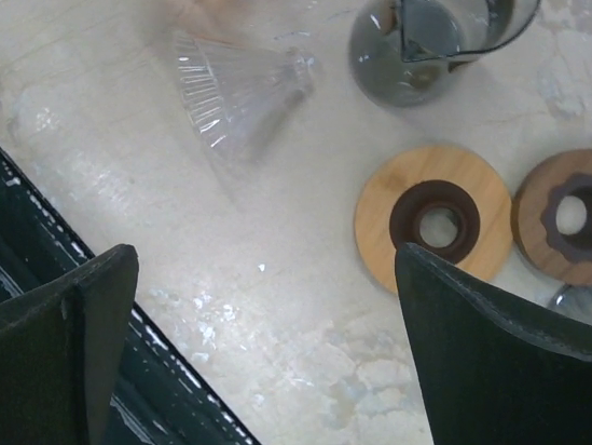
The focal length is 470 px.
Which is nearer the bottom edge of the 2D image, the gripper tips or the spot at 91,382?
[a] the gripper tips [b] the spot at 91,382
b
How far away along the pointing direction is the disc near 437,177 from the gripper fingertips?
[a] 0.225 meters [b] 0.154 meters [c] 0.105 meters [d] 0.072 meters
b
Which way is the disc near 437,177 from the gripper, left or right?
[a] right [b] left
a
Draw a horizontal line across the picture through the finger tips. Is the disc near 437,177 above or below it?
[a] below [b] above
b
